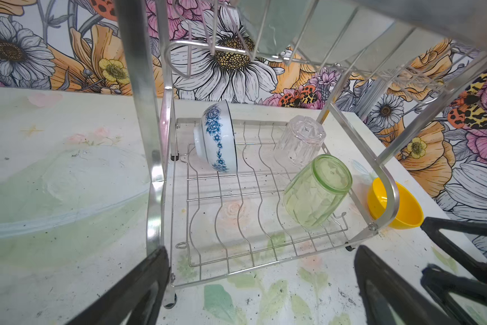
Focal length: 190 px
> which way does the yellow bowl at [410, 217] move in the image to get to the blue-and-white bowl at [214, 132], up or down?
up
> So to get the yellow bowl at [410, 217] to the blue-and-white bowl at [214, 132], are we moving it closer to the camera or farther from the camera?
closer
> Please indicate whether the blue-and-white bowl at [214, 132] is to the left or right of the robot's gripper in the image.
left
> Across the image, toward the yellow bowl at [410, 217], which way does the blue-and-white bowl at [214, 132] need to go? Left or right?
right
